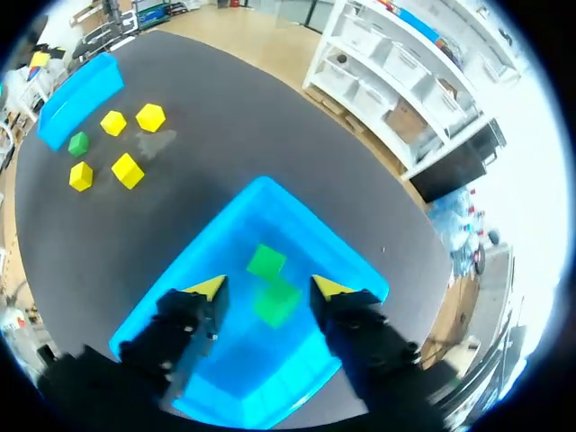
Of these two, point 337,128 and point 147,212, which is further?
point 337,128

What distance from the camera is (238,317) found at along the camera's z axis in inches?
7.21

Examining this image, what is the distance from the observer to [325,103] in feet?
4.266

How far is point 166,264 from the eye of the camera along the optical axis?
0.187m

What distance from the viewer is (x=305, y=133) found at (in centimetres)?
27.6

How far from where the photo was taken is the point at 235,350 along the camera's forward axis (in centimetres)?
17.0

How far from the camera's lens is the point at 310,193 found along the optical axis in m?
0.246

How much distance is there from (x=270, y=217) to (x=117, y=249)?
0.203 metres

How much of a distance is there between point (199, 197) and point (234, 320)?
0.150 m

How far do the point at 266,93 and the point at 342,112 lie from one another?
1290 millimetres

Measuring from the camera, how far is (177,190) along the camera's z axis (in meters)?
0.215

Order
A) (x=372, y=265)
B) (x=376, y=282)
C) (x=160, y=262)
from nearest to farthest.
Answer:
(x=376, y=282)
(x=160, y=262)
(x=372, y=265)

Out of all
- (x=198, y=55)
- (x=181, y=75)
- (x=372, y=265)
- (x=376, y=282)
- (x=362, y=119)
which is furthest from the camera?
(x=362, y=119)

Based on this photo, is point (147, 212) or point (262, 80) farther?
point (262, 80)

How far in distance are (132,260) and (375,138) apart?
5.461ft

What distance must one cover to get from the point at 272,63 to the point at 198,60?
4.961 ft

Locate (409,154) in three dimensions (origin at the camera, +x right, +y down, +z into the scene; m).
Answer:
(1.030, -0.437, 1.177)

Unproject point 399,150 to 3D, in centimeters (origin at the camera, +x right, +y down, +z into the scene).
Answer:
(91.6, -44.7, 116.4)

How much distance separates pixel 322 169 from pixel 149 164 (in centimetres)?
24.5

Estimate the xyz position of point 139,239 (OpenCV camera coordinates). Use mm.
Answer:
(-167, 36, 187)

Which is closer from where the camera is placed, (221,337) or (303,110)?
(221,337)

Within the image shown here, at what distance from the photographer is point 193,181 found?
222 mm

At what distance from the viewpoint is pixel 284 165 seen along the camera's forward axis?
25.2 centimetres
